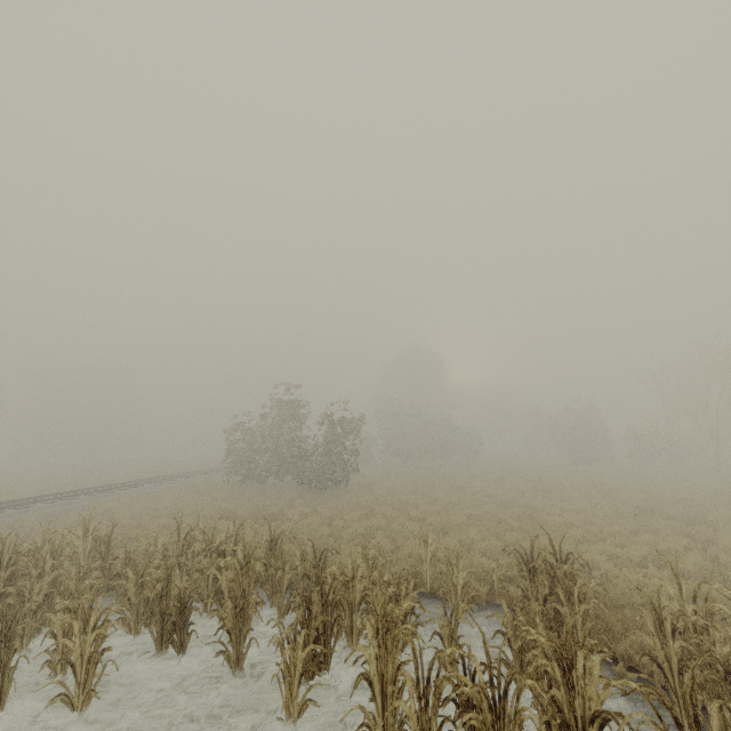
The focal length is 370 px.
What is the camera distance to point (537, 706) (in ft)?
15.6

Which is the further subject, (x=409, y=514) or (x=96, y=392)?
(x=96, y=392)

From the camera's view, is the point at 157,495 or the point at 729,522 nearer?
the point at 729,522

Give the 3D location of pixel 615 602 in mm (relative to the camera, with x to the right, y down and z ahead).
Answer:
(4886, 4640, 7156)

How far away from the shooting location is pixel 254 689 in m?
5.86

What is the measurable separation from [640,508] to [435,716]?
15924 mm

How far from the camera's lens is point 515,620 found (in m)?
5.14

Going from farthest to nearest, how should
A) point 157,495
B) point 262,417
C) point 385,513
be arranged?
point 262,417 → point 157,495 → point 385,513

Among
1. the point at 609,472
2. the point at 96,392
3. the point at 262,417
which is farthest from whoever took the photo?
the point at 96,392

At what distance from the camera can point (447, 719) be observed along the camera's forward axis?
13.1ft

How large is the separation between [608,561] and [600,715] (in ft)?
20.9

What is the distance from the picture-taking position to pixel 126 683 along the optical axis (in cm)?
605

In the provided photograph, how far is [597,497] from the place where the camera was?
675 inches

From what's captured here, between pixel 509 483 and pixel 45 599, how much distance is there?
24.4 meters

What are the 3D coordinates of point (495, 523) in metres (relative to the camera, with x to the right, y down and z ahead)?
(5.05, 6.16, 14.24)

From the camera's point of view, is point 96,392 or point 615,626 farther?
point 96,392

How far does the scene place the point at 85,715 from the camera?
5.28m

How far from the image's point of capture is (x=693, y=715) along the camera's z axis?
126 inches
